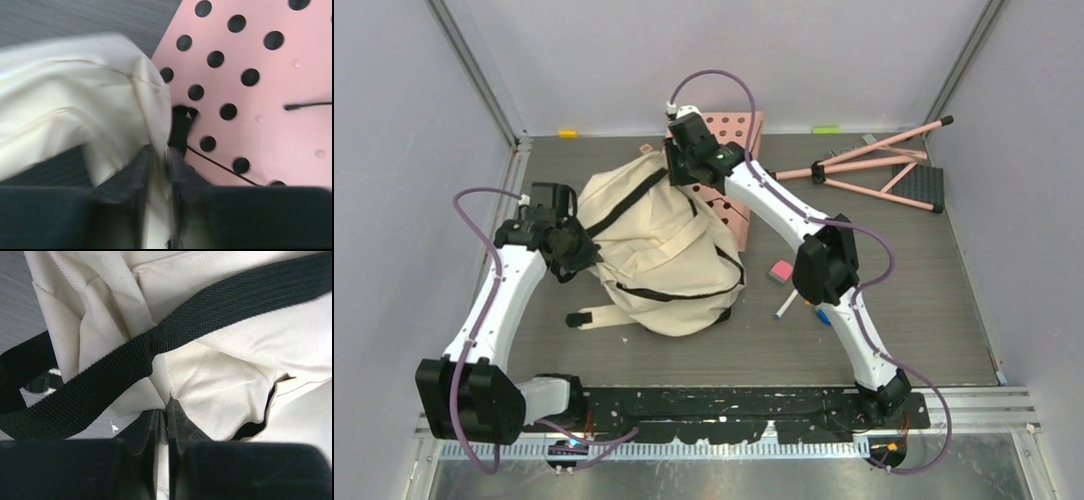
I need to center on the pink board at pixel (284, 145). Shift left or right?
right

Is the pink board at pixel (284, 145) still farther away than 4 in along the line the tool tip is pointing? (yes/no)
no

